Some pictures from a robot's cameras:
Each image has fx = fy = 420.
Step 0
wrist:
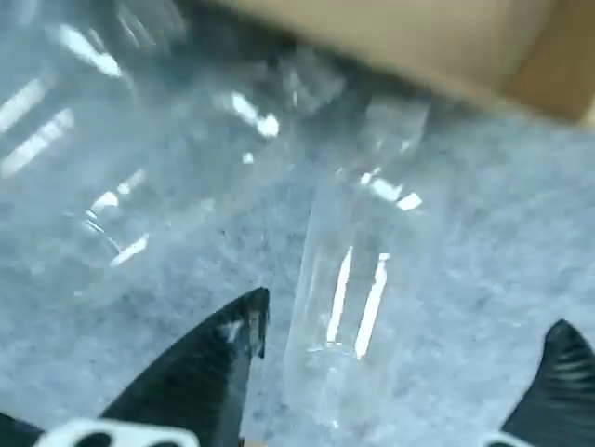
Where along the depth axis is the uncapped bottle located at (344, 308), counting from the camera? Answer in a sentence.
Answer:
The camera sees the uncapped bottle located at (344, 308) at a depth of 17 cm.
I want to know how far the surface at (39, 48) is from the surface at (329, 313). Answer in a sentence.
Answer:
The surface at (39, 48) and the surface at (329, 313) sit about 14 cm from each other.
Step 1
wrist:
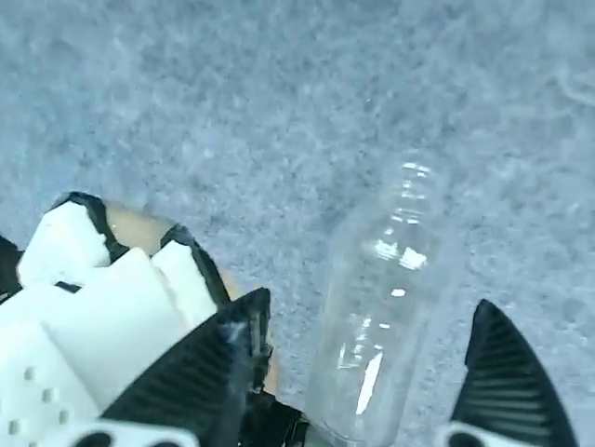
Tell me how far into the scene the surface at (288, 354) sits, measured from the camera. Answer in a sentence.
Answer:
From the viewpoint of this photo, the surface at (288, 354) is 20 cm away.
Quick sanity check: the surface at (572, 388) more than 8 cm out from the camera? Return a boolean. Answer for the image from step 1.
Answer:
true
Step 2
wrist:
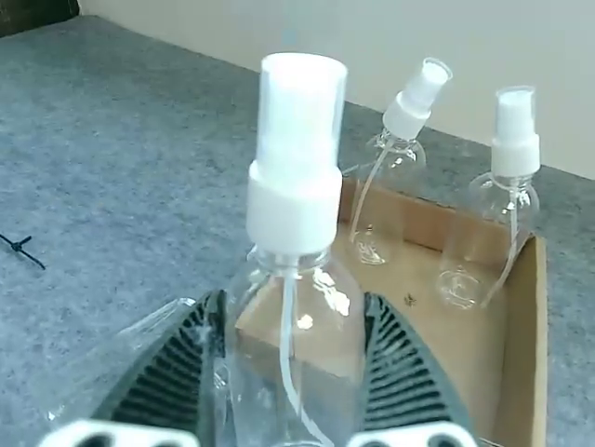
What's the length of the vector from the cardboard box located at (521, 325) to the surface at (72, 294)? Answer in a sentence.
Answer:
Measured in 3D, the distance from the cardboard box located at (521, 325) to the surface at (72, 294) is 28 cm.
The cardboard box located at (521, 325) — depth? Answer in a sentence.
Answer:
The distance between the lens and the cardboard box located at (521, 325) is 25 cm.
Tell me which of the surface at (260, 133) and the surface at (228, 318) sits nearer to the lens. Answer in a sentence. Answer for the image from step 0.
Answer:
Of the surface at (260, 133) and the surface at (228, 318), the camera is closer to the surface at (228, 318).
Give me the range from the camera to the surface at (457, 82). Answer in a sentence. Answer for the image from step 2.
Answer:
The distance from the camera to the surface at (457, 82) comes out to 42 cm.
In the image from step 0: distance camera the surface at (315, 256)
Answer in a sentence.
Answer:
The z-distance from the camera to the surface at (315, 256) is 16 cm.
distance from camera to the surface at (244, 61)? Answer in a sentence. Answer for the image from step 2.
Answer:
From where the picture was taken, the surface at (244, 61) is about 55 cm away.
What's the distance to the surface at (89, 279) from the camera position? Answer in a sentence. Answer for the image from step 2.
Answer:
The distance from the camera to the surface at (89, 279) is 28 cm.
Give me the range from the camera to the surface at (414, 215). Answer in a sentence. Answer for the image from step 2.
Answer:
In camera coordinates, the surface at (414, 215) has a depth of 31 cm.
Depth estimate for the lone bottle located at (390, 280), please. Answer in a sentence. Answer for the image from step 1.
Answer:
The camera sees the lone bottle located at (390, 280) at a depth of 17 cm.
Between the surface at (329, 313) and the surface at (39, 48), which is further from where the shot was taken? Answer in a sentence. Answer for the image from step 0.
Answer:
Given the surface at (39, 48) and the surface at (329, 313), the farther one from the lens is the surface at (329, 313).
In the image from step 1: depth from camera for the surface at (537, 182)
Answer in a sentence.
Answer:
From where the picture was taken, the surface at (537, 182) is about 13 cm away.
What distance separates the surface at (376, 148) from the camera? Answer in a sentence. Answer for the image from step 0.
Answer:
The scene depth at the surface at (376, 148) is 15 cm.
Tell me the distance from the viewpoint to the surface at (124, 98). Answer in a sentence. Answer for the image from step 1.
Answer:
From the lens, the surface at (124, 98) is about 16 cm away.
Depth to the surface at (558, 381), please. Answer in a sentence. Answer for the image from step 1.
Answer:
From where the picture was taken, the surface at (558, 381) is about 16 cm away.
